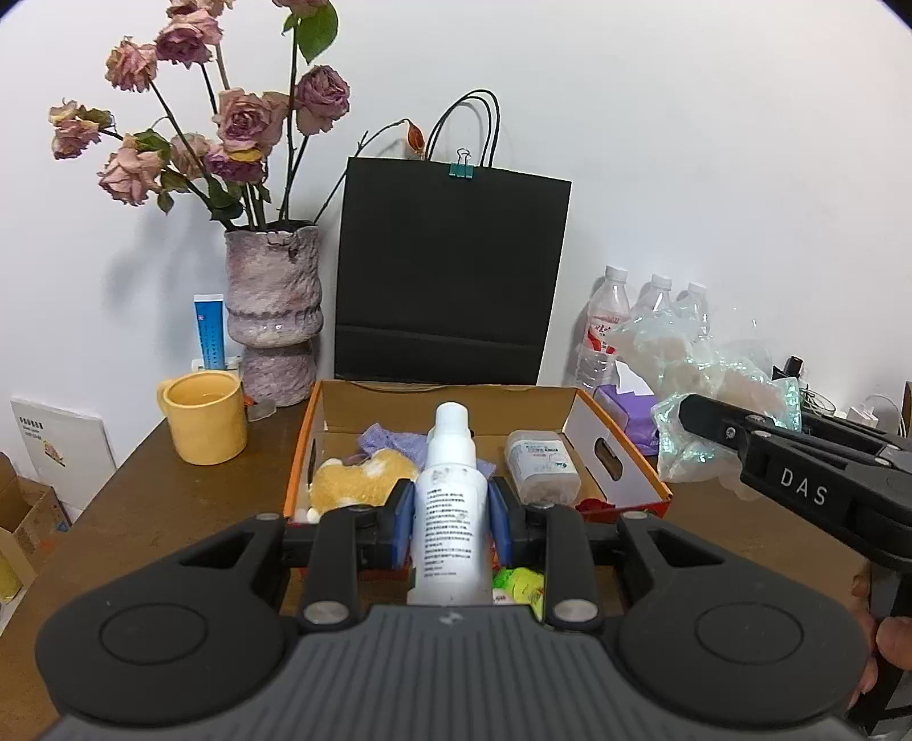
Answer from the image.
* **the black paper bag span across:** 10.0 inches.
* **shallower of the orange cardboard box and the yellow plush:** The yellow plush.
* **3D dist the white spray bottle near (451, 513) to the yellow mug near (206, 425):** 15.0 inches.
* **distance from camera to the black paper bag:** 18.8 inches.
